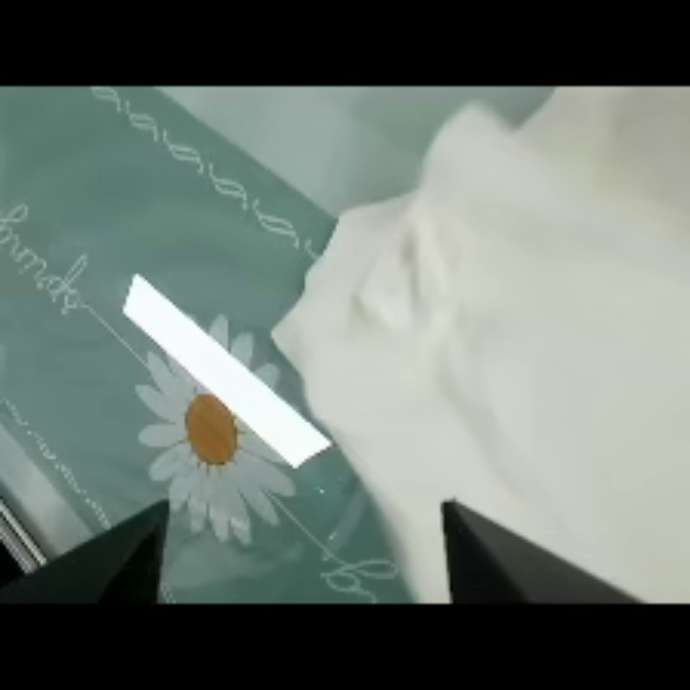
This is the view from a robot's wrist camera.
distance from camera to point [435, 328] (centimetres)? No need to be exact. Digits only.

29

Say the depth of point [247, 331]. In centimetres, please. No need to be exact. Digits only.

36

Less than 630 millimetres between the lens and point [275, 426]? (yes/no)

Yes

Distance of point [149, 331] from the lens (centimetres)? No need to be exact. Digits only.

41

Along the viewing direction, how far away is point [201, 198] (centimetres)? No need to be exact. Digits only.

36

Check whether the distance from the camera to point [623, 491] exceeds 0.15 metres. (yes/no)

Yes

